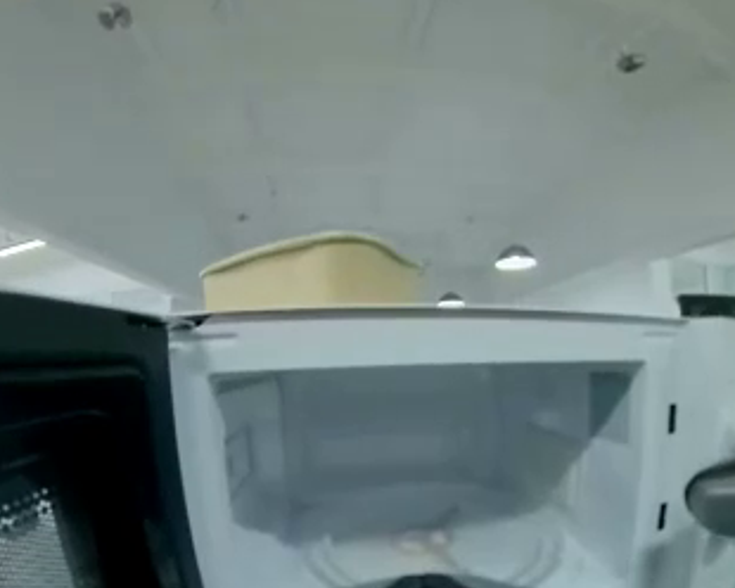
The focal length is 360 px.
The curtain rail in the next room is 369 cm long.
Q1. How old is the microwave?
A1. I can't tell its age from the photo.

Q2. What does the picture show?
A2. An open white microwave with a pale yellow container on top, seen from the front under a plain ceiling-like surface.

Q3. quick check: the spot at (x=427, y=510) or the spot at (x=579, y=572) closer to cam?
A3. the spot at (x=579, y=572)

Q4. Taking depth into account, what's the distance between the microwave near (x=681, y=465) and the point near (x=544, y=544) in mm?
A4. 143 mm

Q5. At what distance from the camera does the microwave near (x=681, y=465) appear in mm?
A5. 183 mm

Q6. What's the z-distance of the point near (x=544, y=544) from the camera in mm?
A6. 242 mm

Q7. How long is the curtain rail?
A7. 369 cm

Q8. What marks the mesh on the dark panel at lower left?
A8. Small dots or holes

